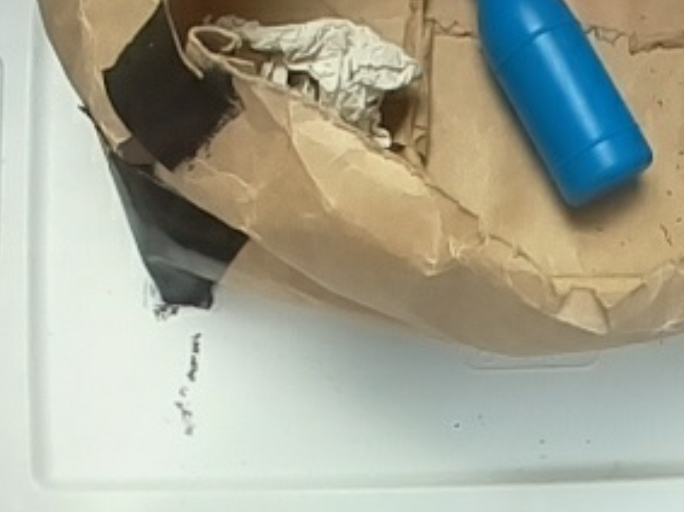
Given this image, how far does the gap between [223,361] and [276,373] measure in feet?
0.063

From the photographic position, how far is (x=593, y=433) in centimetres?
26.2

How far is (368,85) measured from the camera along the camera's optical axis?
10.04 inches

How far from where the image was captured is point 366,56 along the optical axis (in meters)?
0.261

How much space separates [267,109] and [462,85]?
0.133 m

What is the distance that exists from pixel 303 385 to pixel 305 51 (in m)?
0.110

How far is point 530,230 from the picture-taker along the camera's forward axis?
280 mm

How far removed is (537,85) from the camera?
0.263 metres

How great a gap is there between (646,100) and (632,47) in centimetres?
2.0

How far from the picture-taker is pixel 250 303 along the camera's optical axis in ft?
0.942

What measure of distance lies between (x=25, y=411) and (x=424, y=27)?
198 mm

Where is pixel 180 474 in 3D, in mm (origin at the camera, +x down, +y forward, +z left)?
(76, 279, 57)

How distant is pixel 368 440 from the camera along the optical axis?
0.273 meters

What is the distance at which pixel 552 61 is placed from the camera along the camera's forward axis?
0.262m

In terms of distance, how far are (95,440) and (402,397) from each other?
0.360 ft

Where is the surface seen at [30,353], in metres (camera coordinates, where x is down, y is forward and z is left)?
(0.035, 0.293, 0.111)

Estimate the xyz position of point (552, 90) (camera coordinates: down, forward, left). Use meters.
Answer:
(-0.054, 0.261, -0.068)

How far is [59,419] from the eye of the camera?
0.947ft
